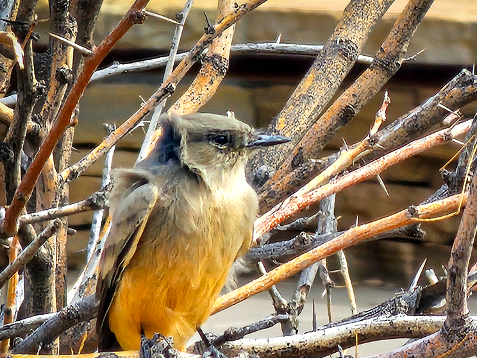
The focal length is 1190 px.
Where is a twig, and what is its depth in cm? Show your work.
Location: (180, 57)
Opposite edges: (4, 99), (371, 57)
Size in pixels = sqrt((371 - 4)^2 + (99 - 57)^2) = 369 px
Actual size: about 22.5 cm
Distance from the camera = focal length * actual size / size in pixels = 1190 * 22.5 / 369 = 72.6 cm
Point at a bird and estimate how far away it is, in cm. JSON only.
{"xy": [174, 256], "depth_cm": 59.3}
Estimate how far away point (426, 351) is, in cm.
48.9
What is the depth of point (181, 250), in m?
0.592
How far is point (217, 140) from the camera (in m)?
0.609
